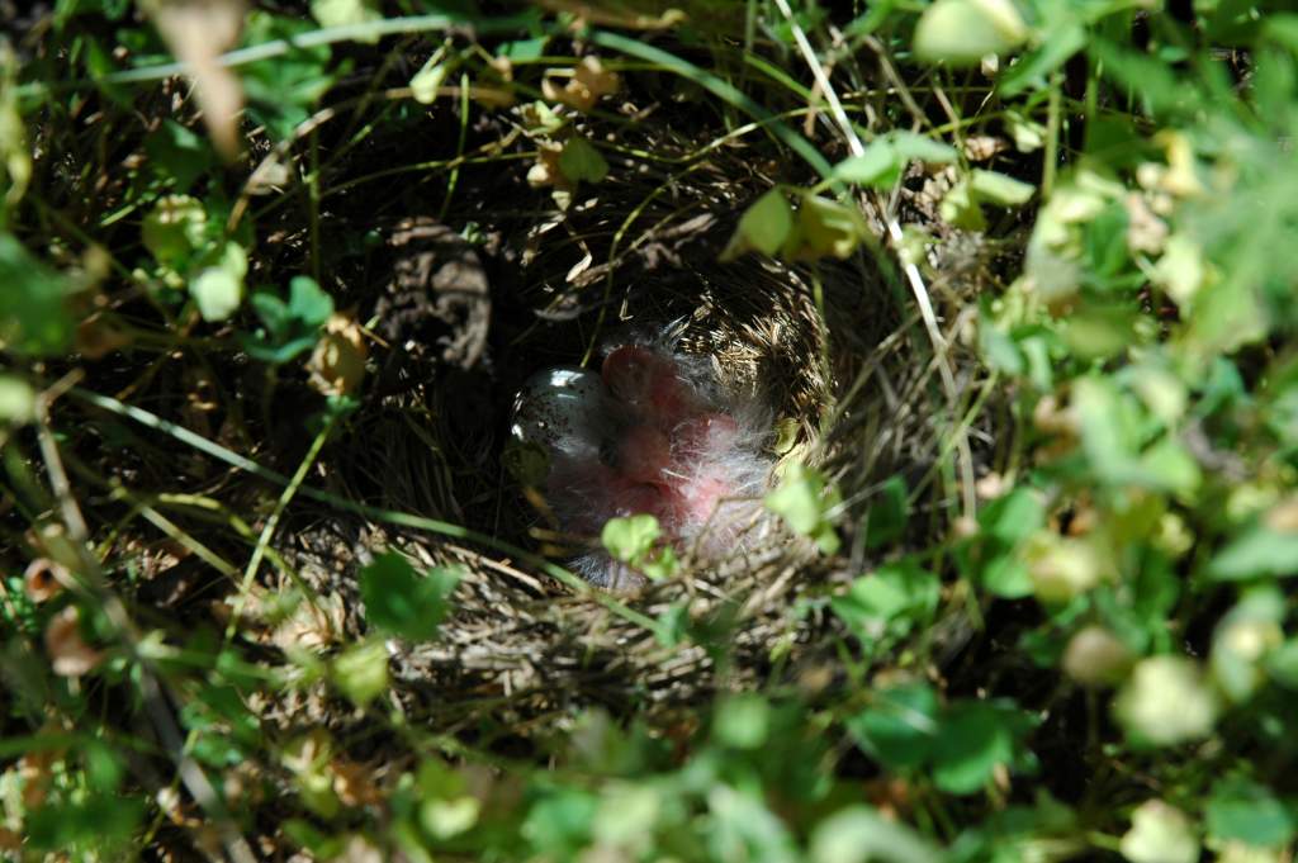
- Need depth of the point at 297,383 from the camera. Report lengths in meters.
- 0.197 m
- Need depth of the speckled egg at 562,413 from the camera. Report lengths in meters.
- 0.253 m
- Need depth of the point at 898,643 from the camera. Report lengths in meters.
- 0.173 m
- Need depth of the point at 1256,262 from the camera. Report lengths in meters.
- 0.146 m
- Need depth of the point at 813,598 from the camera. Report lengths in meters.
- 0.189 m
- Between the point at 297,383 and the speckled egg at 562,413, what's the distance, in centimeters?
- 6.4 cm
